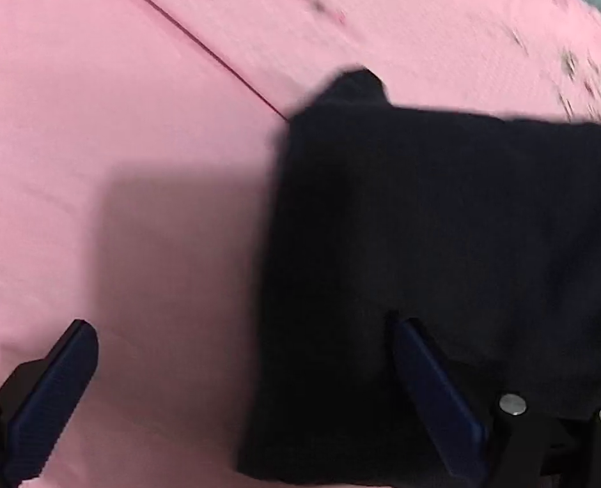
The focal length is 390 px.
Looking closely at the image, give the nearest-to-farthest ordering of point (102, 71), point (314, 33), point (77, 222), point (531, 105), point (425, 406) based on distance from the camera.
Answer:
1. point (425, 406)
2. point (77, 222)
3. point (102, 71)
4. point (314, 33)
5. point (531, 105)

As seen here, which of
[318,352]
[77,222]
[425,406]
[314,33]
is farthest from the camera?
[314,33]

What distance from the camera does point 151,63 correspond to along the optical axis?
0.583ft

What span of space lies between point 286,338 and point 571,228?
4.69 inches

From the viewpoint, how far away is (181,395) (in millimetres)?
136

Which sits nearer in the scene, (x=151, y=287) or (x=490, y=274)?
(x=490, y=274)

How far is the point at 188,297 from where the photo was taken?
150 mm

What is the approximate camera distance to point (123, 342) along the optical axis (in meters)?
0.135

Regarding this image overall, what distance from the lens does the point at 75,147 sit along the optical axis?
0.151m

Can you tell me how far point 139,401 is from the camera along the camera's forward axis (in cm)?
13.0

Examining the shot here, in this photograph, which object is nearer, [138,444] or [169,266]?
[138,444]

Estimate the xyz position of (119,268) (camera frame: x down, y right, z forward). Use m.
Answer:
(0.011, -0.071, 0.144)

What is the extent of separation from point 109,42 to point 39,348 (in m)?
0.159

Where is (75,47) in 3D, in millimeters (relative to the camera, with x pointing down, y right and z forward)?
(-105, -117, 165)

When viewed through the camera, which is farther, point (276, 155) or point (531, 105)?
point (531, 105)

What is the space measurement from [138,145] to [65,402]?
0.391 feet

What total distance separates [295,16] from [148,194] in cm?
15.2

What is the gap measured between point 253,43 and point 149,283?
0.145 metres

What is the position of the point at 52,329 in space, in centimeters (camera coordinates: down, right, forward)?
(3.5, -9.4, 12.7)

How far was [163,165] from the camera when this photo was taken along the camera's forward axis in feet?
0.536

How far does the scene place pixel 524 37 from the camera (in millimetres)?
323

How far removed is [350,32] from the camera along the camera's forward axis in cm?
23.1

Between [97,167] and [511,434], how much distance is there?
174mm
